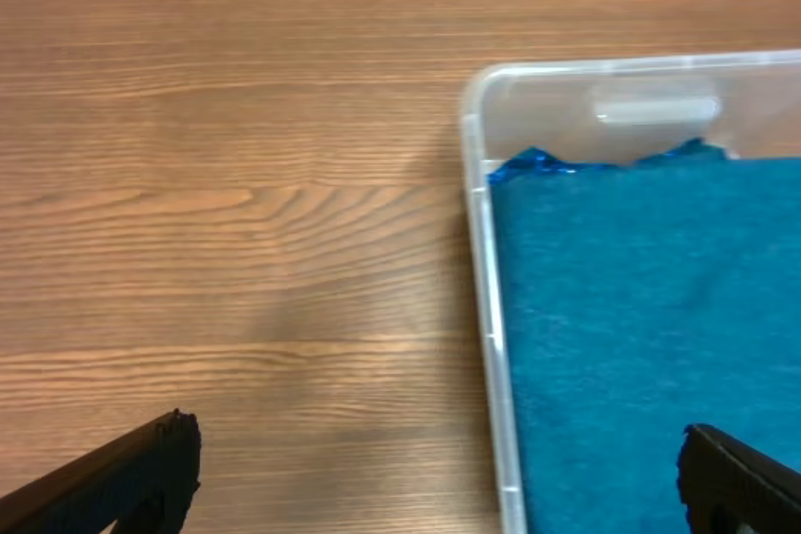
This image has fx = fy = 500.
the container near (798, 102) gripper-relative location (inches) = right by 10.4; up by 0.8; forward by 12.1
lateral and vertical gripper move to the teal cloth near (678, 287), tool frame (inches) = right by 5.7; down by 2.8
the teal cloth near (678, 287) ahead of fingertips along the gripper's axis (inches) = 7.6
